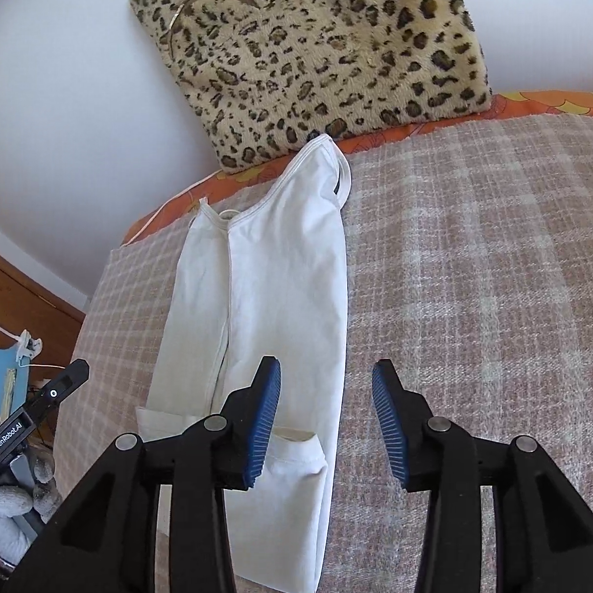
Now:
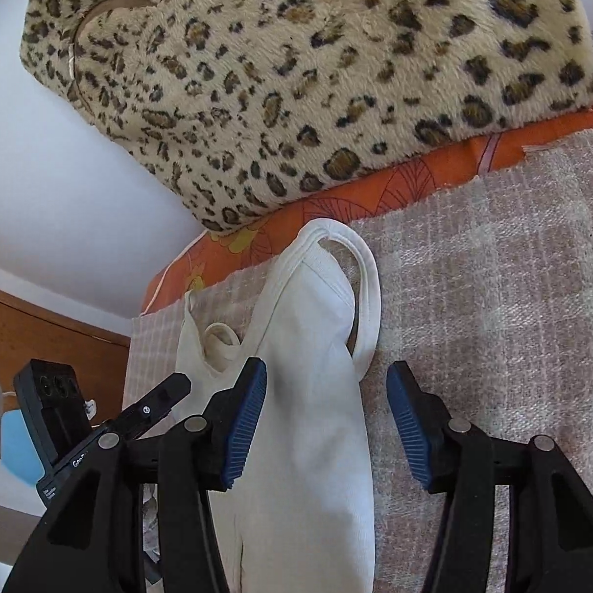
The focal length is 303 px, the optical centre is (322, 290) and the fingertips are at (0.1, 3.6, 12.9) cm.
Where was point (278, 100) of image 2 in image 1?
[311, 86]
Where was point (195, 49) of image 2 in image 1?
[272, 43]
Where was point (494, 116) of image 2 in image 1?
[422, 111]
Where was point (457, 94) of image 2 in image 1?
[405, 98]
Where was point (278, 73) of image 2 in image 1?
[316, 71]
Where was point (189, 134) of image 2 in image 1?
[243, 93]
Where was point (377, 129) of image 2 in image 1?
[361, 110]
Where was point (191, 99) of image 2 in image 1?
[257, 70]
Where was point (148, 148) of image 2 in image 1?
[204, 95]
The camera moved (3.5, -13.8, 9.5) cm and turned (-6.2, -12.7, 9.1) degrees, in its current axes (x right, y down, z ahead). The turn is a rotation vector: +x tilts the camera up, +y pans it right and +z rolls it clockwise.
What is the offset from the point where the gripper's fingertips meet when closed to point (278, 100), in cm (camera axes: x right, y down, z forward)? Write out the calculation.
In image 1: (311, 86)
Lens distortion: too large to triangulate
Estimated depth ≈ 15.8 cm
Right of the camera ≈ -2.7 cm
Down from the camera ≈ -11.7 cm
Offset = (right, down, depth) - fingertips = (-2.7, -11.7, 15.8) - (0.1, 3.6, 12.9) = (-2.8, -15.3, 2.9) cm
If I closed now, would that point be between the fingertips? no
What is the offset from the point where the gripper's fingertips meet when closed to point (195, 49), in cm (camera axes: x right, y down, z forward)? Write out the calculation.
In image 1: (272, 43)
Lens distortion: large, but it has little effect on this depth
Corrected for the turn = (272, 43) rotated by (6.2, 12.7, -9.1) degrees = (294, -2)
Shift in x = 294 - 195 = 99 px
Pixels from centre = 294 - 322 = -28 px
Depth = (focal length · move right - pixels from centre · move ahead) / shift = (303 · 3.5 - (-28) · 9.5) / 99 = (1060.5 - (-266)) / 99 = 1326.5 / 99 = 13.4 cm
Right of the camera ≈ -8.1 cm
Down from the camera ≈ -15.4 cm
Offset = (right, down, depth) - fingertips = (-8.1, -15.4, 13.4) - (0.1, 3.6, 12.9) = (-8.2, -19.0, 0.5) cm
If I closed now, would that point be between the fingertips? no
